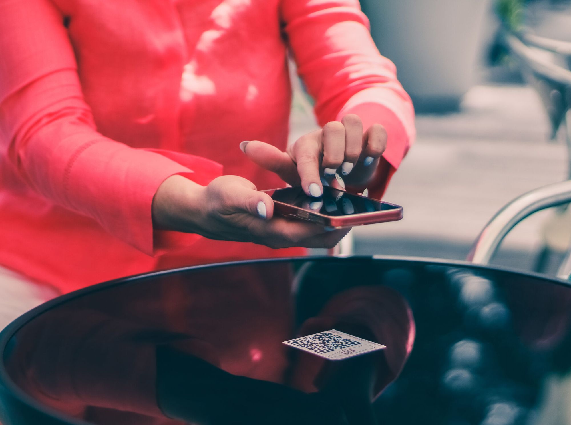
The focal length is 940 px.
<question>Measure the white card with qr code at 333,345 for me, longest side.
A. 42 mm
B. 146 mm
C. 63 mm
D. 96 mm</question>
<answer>D</answer>
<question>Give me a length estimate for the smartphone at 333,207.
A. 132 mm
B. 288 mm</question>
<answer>A</answer>
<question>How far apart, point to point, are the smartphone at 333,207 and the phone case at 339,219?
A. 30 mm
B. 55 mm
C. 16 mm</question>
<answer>B</answer>
